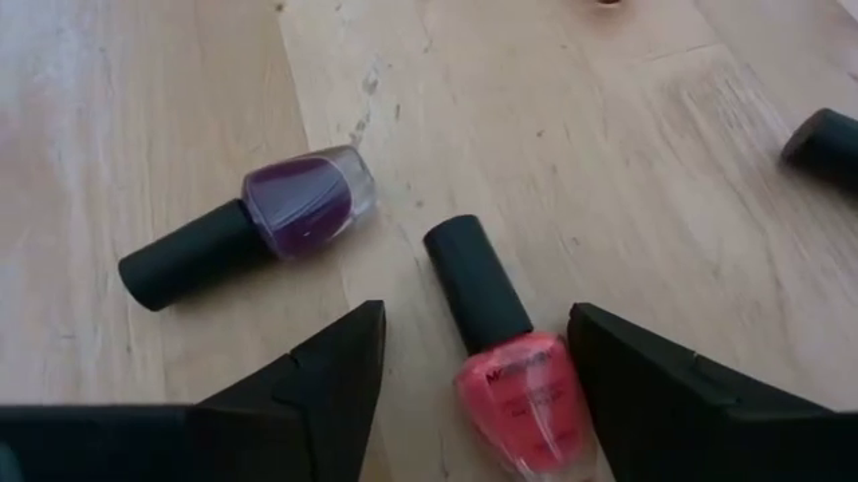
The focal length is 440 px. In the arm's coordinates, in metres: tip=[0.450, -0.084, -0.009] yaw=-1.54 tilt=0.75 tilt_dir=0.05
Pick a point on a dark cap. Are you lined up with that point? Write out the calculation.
Dark cap: at (487, 308)
Spot straight below the gripper: (474, 316)
Error right in the picture ~ 0.001 m
Error up in the picture ~ -0.003 m
Picture right, in the arm's axes = (cos(yaw), sin(yaw)) = (cos(-1.54), sin(-1.54)) = (0.031, -1.000)
Picture up, in the arm's axes = (-sin(yaw), cos(yaw)) = (1.000, 0.031)
Move = error right * picture right + error up * picture up = 0.001 * (0.031, -1.000) + (-0.003) * (1.000, 0.031) = (-0.003, -0.001) m
Goal = tip + move = (0.450, -0.084) + (-0.003, -0.001) = (0.447, -0.085) m
Distance to move = sqrt((-0.003)**2 + (-0.001)**2) = 0.003 m
Lined up (within 0.02 m)? 0.003 < 0.02, so yes
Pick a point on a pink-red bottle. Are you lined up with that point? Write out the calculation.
Pink-red bottle: at (516, 379)
Spot straight below the gripper: (474, 316)
Error right in the picture ~ 0.005 m
Error up in the picture ~ -0.017 m
Picture right, in the arm's axes = (cos(yaw), sin(yaw)) = (cos(-1.54), sin(-1.54)) = (0.031, -1.000)
Picture up, in the arm's axes = (-sin(yaw), cos(yaw)) = (1.000, 0.031)
Move = error right * picture right + error up * picture up = 0.005 * (0.031, -1.000) + (-0.017) * (1.000, 0.031) = (-0.017, -0.006) m
Goal = tip + move = (0.450, -0.084) + (-0.017, -0.006) = (0.433, -0.090) m
Distance to move = sqrt((-0.017)**2 + (-0.006)**2) = 0.018 m
Lined up (within 0.02 m)? 0.018 < 0.02, so yes
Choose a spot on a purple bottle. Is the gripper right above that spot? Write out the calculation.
Purple bottle: at (309, 194)
Spot straight below the gripper: (474, 316)
Error right in the picture ~ -0.037 m
Error up in the picture ~ 0.022 m
Picture right, in the arm's axes = (cos(yaw), sin(yaw)) = (cos(-1.54), sin(-1.54)) = (0.031, -1.000)
Picture up, in the arm's axes = (-sin(yaw), cos(yaw)) = (1.000, 0.031)
Move = error right * picture right + error up * picture up = -0.037 * (0.031, -1.000) + 0.022 * (1.000, 0.031) = (0.021, 0.038) m
Goal = tip + move = (0.450, -0.084) + (0.021, 0.038) = (0.471, -0.046) m
Distance to move = sqrt(0.021**2 + 0.038**2) = 0.043 m
Lined up (within 0.02 m)? 0.043 >= 0.02, so no
